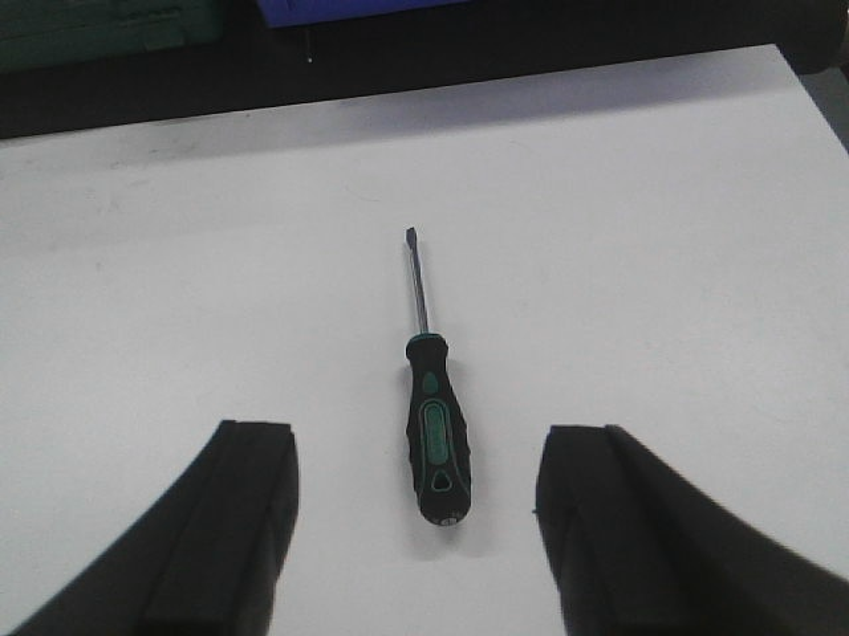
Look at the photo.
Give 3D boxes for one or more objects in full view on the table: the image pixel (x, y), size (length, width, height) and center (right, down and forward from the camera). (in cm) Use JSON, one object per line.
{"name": "black green screwdriver", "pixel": [437, 428], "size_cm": [15.5, 2.9, 3.3], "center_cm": [0.4, 3.9, 36.6]}

